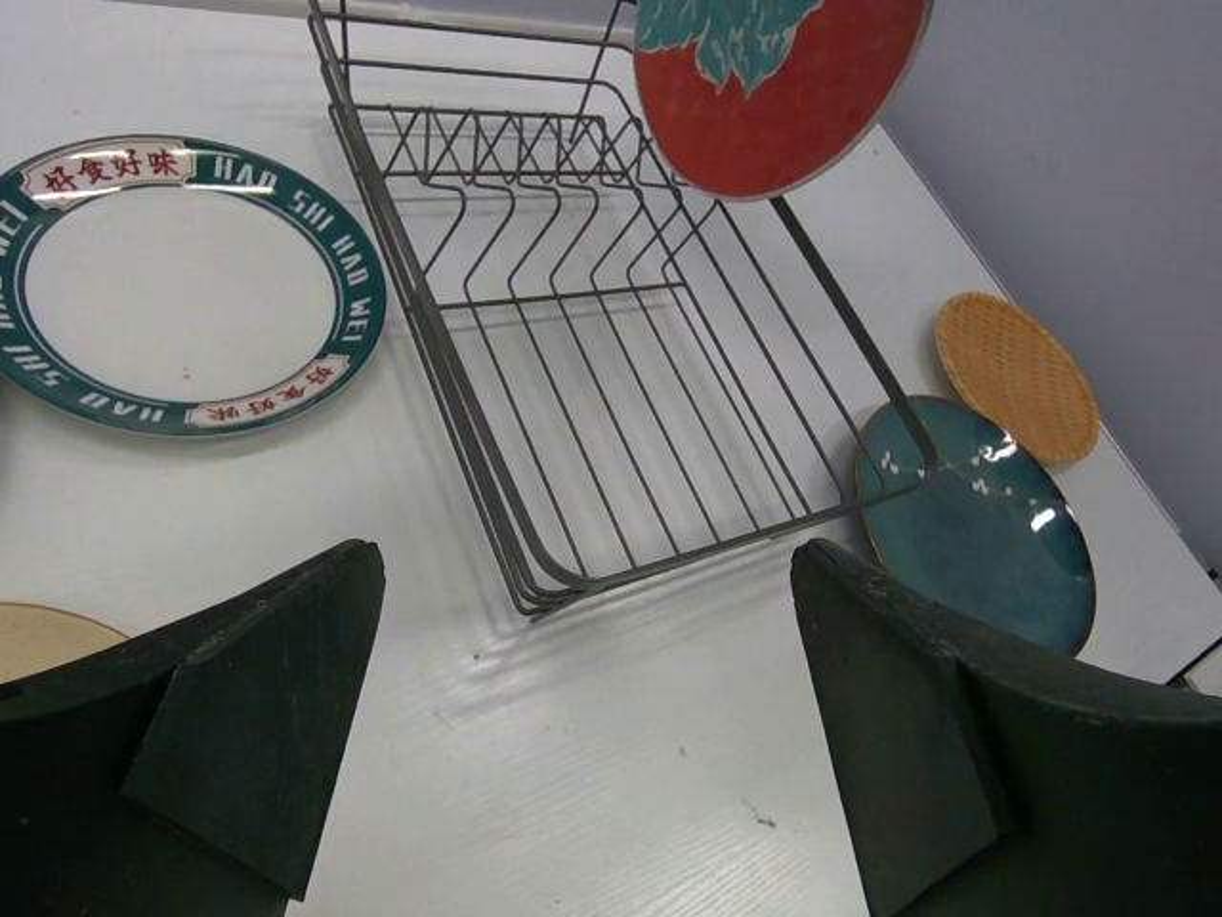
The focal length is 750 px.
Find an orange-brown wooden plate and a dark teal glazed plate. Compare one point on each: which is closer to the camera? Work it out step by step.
Orange-brown wooden plate: at (1016, 373), depth ≈ 67.1 cm
Dark teal glazed plate: at (972, 514), depth ≈ 55.8 cm
Compare the depths: 55.8 < 67.1
Answer: dark teal glazed plate
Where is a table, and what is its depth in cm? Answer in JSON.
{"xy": [632, 801], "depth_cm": 37.3}
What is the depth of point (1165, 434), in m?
0.71
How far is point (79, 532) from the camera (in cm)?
33.2
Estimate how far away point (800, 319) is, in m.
0.59
